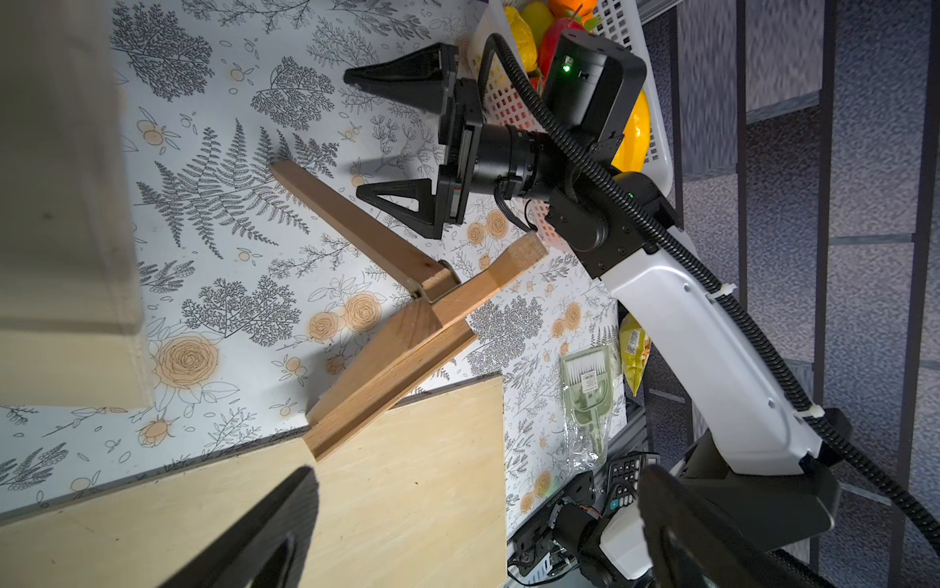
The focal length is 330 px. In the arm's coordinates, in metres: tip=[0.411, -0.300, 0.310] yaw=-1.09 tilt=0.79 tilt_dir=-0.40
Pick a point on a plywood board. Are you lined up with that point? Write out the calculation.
Plywood board: pixel (412, 484)
Going straight down, the gripper lands at: (293, 348)
Gap right in the picture: about 0.127 m
Gap up in the picture: about -0.165 m
Picture right, in the arm's axes = (cos(yaw), sin(yaw)) = (cos(-1.09), sin(-1.09)) = (0.462, -0.887)
Picture up, in the arm's axes = (-sin(yaw), cos(yaw)) = (0.887, 0.462)
Move = gap right * picture right + gap up * picture up = 0.127 * (0.462, -0.887) + (-0.165) * (0.887, 0.462) = (-0.088, -0.189) m
New position = tip + move = (0.411, -0.300) + (-0.088, -0.189) = (0.323, -0.489) m
Length of the move = sqrt((-0.088)^2 + (-0.189)^2) = 0.208 m
Lined up (within 0.02 m)? 0.208 >= 0.02, so no
